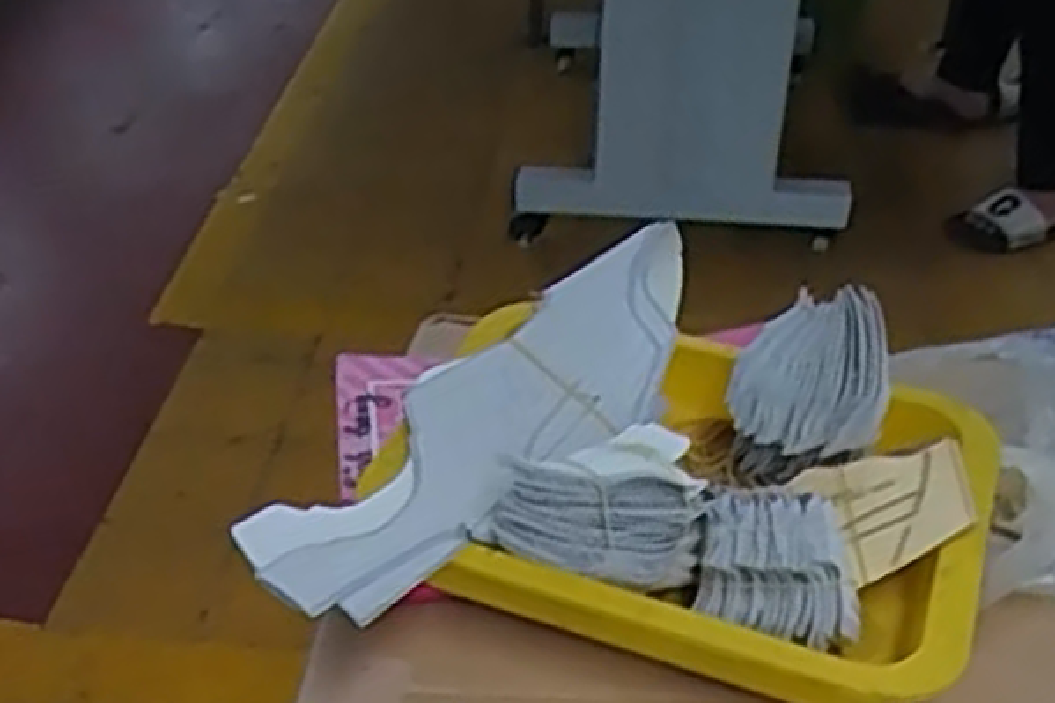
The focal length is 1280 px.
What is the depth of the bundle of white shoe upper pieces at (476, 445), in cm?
57.0
